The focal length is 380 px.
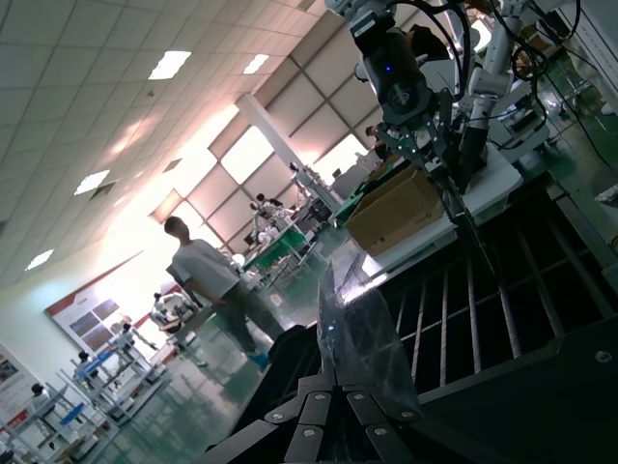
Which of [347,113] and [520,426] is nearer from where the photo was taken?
[520,426]

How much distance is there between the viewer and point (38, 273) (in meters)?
7.090

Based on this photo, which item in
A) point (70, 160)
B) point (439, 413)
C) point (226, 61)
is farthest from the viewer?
point (226, 61)

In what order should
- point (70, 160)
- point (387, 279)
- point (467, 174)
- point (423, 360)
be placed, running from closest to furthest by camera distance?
point (423, 360)
point (387, 279)
point (467, 174)
point (70, 160)

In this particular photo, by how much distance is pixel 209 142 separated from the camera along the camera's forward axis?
8.040 metres

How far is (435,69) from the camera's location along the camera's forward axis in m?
2.678

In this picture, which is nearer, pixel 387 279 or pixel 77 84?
pixel 387 279

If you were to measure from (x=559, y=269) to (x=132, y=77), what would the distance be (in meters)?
5.497

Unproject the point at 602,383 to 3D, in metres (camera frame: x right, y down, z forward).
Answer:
(0.209, 0.109, 0.266)

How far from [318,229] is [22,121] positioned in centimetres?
483.1

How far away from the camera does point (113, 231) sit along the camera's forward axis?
793.1cm

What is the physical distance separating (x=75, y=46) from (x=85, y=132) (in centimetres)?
149.8

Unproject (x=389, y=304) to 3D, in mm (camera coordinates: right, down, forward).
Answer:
(135, 123, 623)

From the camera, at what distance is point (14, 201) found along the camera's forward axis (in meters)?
5.134

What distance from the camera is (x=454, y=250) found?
58.4 centimetres

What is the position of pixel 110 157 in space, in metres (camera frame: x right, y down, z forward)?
(-3.143, -1.168, 6.014)

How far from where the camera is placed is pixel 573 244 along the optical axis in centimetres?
41.9

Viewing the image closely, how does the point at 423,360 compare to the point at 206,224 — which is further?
the point at 206,224

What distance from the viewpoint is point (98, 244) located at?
775.3 cm

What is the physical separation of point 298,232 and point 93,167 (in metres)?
3.496

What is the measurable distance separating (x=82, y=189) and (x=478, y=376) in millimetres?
7033

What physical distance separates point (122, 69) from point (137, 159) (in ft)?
8.120

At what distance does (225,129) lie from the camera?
796.5 centimetres
